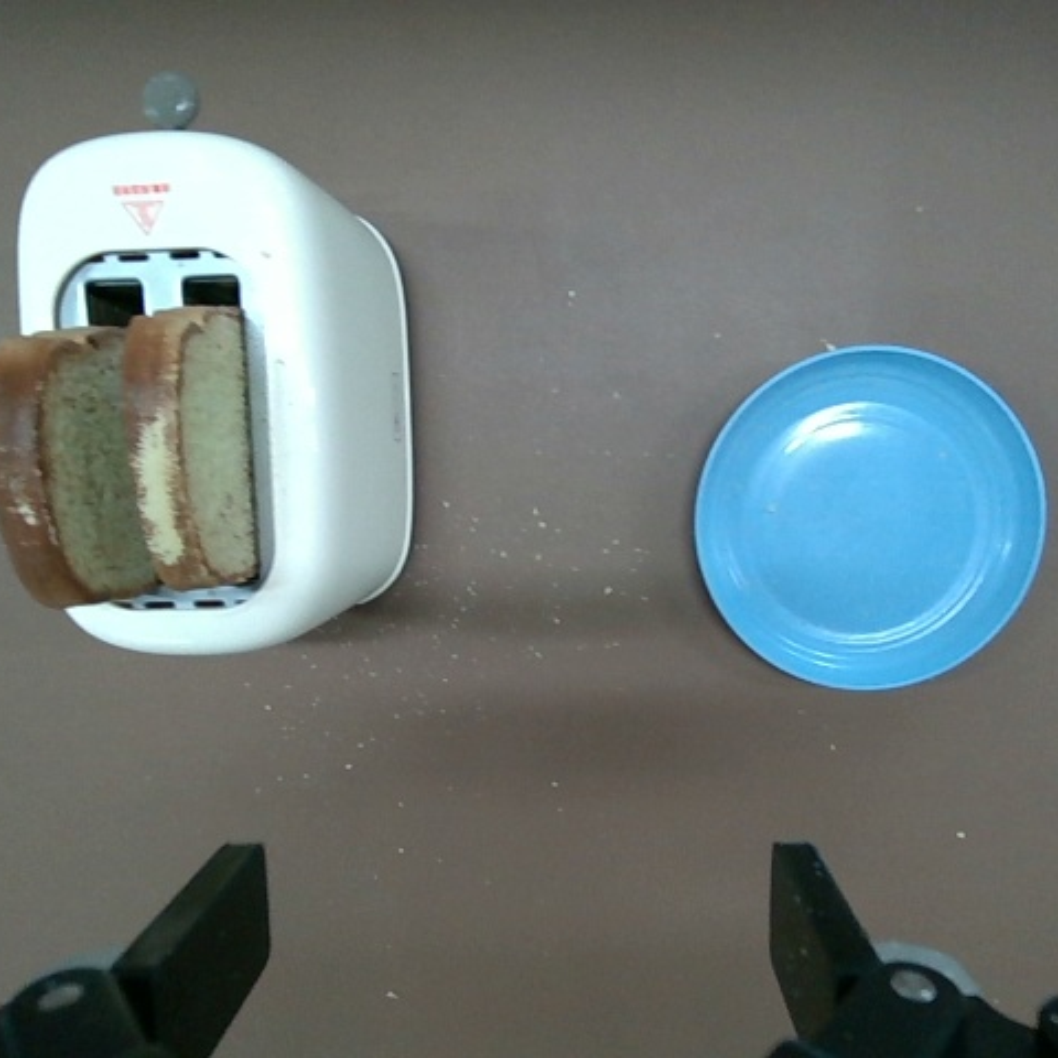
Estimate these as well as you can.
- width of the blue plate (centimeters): 20
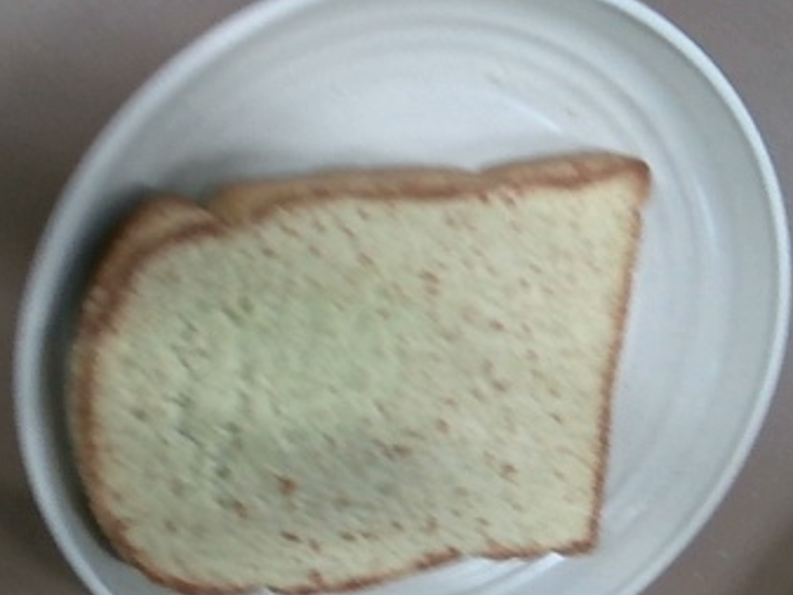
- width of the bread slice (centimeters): 14
